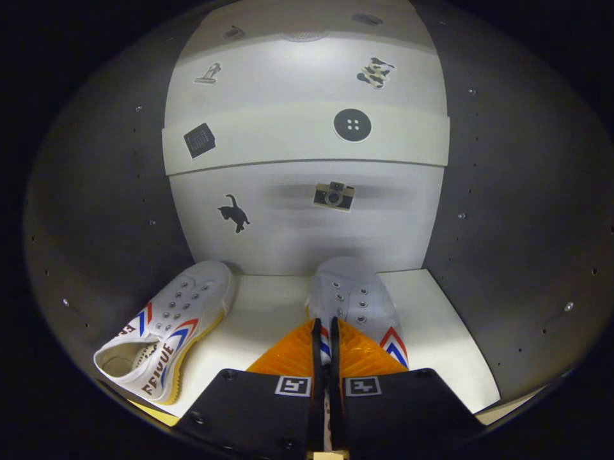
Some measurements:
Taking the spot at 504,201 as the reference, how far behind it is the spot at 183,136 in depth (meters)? 0.093 m.
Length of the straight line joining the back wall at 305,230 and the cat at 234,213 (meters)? 0.093 m.
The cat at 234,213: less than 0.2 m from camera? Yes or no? No.
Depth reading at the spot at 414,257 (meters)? 0.267 m.
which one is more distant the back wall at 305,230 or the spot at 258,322 The back wall at 305,230.
